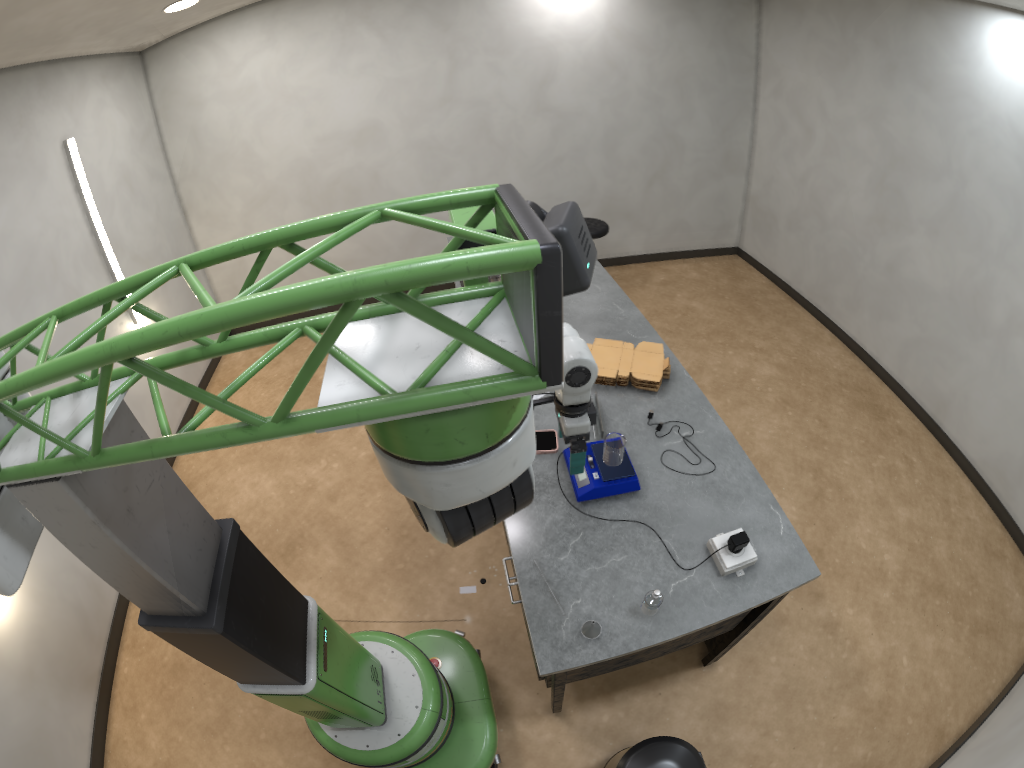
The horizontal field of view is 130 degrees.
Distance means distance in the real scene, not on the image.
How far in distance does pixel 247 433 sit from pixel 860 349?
3.470m

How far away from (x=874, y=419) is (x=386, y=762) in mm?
2895

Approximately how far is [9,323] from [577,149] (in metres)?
3.598

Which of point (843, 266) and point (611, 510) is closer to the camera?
point (611, 510)

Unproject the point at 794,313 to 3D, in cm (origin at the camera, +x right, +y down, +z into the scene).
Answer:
(218.6, -54.5, 300.9)

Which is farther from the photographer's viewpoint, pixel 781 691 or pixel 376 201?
pixel 376 201

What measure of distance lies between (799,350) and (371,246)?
3176 millimetres

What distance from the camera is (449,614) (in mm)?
1582

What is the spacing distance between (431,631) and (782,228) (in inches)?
145.54

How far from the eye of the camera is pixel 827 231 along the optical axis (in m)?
2.609

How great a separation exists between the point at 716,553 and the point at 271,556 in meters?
1.855

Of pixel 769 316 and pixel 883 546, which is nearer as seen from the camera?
pixel 883 546

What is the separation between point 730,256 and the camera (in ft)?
12.451

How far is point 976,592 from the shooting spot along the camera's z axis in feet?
3.840

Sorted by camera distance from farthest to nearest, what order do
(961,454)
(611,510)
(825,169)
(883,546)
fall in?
(825,169) > (961,454) > (883,546) > (611,510)

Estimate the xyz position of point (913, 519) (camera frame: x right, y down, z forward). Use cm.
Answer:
(201.9, 68.2, 157.2)

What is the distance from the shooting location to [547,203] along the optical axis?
325.9 centimetres

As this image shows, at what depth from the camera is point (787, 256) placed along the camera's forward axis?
313.2cm

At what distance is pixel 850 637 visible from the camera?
4.110 ft

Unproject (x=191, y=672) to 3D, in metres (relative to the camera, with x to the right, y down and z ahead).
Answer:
(-1.364, 1.227, 1.307)

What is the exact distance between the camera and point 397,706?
0.907m

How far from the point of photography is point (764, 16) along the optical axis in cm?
234.3

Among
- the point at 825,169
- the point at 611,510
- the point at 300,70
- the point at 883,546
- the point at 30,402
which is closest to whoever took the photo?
the point at 30,402
